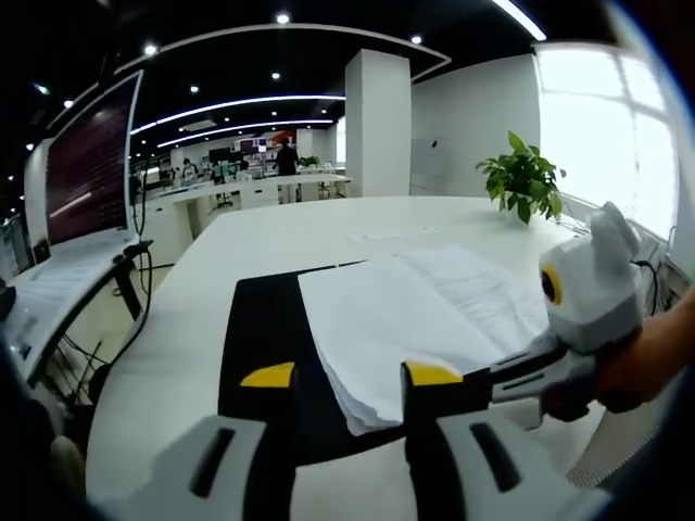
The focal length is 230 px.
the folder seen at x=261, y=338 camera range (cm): 25
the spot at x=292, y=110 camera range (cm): 535
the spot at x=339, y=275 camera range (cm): 39
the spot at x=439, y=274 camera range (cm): 37
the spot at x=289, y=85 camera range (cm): 369
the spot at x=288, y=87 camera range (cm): 378
